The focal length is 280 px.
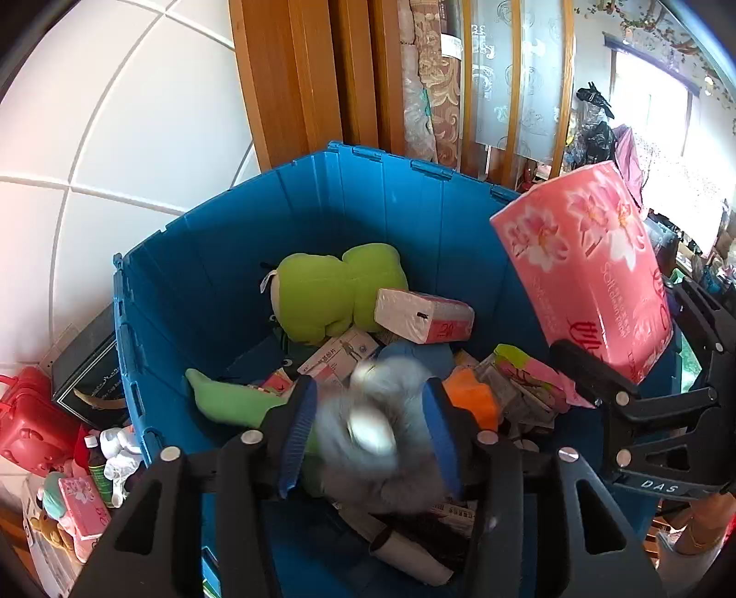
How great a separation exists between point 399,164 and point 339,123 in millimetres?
360

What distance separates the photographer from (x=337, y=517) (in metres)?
0.27

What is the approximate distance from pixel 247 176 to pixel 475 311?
60.3 cm

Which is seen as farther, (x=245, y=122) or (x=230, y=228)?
(x=245, y=122)

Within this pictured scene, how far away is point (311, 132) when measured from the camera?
0.55m

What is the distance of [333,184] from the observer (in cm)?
44.5

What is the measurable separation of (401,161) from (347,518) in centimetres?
45.1

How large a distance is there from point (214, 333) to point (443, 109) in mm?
942

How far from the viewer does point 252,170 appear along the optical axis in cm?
60.6

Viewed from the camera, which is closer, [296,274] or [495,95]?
[296,274]

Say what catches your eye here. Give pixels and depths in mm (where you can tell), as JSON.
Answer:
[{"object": "small white-and-pink tissue pack", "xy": [423, 315], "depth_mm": 311}, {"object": "bottle", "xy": [99, 469]}, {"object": "cardboard tube", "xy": [405, 557]}]

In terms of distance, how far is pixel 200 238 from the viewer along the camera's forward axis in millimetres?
352

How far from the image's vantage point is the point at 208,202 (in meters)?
0.34

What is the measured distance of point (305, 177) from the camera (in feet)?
1.39

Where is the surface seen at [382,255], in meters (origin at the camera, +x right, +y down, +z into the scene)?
(0.024, -0.074, 0.390)

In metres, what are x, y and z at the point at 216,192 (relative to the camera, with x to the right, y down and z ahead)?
(-0.354, -0.278, 0.566)

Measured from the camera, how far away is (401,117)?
27.07 inches
